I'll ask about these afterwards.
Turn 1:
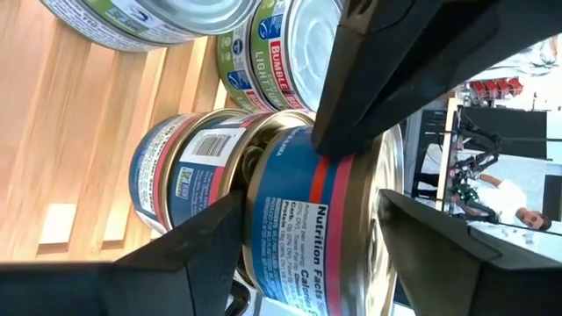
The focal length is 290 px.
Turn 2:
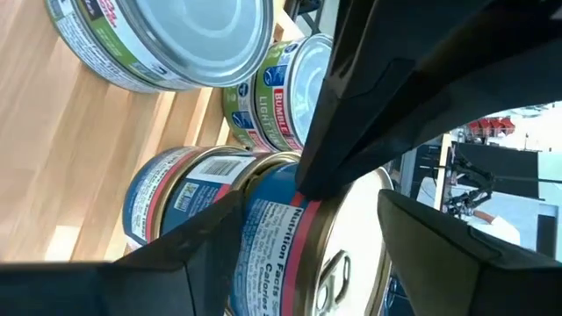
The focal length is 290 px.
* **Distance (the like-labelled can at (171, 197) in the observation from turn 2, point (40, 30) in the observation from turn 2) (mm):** 95
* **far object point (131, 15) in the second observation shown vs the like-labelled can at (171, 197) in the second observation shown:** like-labelled can at (171, 197) in the second observation shown
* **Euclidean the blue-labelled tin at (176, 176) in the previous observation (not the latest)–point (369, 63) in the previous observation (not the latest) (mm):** 96
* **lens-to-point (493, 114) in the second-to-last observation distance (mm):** 3208
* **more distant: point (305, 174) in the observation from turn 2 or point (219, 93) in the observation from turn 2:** point (219, 93) in the observation from turn 2
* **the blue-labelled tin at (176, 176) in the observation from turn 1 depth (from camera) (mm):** 130
